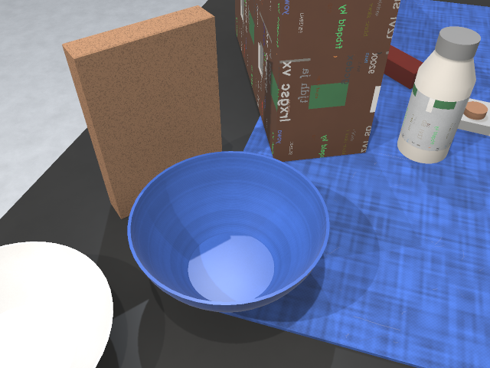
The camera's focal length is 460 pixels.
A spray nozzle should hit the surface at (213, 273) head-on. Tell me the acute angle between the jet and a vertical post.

0°.

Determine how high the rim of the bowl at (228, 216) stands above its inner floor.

2.1 inches.

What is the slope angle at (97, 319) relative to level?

48°.

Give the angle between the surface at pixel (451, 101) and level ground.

89°.

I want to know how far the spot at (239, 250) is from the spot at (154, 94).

5.0 inches.

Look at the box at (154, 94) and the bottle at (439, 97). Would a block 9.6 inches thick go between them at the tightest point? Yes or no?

No.

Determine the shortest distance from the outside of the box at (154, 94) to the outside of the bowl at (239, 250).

1.2 inches.

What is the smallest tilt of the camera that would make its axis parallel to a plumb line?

45°.

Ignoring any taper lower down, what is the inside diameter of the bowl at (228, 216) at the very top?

4.8 inches.

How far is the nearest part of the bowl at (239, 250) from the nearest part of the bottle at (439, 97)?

5.4 inches.

